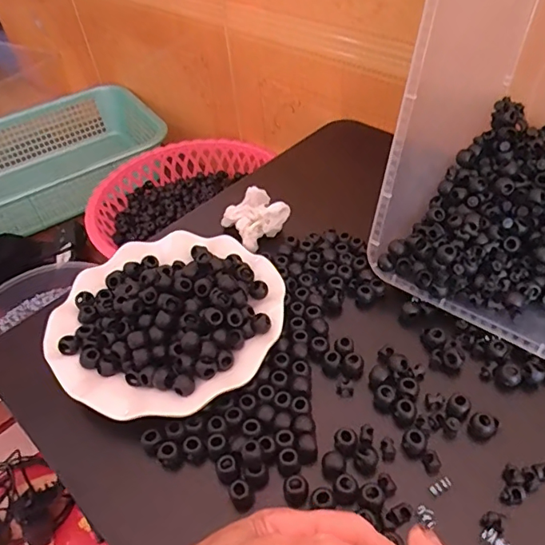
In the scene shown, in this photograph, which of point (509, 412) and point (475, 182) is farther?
point (475, 182)

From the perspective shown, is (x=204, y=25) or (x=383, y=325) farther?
(x=204, y=25)

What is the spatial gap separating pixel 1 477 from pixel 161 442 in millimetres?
567

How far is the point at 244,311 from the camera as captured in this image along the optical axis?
393mm

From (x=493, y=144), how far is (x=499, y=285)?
13.3 centimetres

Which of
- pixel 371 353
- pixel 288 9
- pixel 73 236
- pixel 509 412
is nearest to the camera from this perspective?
pixel 509 412

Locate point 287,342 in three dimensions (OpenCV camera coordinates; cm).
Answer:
(1.1, 5.4, 38.8)

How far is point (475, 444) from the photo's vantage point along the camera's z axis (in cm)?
34.1

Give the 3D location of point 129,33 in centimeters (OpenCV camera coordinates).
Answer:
(-30.6, -51.1, 106.8)

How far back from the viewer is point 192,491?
335 mm

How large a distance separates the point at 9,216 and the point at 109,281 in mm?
529

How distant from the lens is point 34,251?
2.619ft

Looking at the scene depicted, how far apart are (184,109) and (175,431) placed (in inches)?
43.34

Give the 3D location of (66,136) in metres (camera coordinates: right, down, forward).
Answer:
(-0.443, -0.293, 1.076)

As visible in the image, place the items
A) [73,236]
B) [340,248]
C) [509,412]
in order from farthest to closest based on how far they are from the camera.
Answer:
[73,236]
[340,248]
[509,412]

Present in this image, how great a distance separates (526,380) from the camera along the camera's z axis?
14.08 inches

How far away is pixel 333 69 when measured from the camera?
632 millimetres

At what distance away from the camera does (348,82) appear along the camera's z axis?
24.72 inches

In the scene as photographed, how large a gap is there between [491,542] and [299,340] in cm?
17.8

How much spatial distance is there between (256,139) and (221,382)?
21.77 inches

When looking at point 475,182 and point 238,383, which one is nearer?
point 238,383

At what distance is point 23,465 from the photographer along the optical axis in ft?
2.57

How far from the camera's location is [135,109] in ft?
3.37
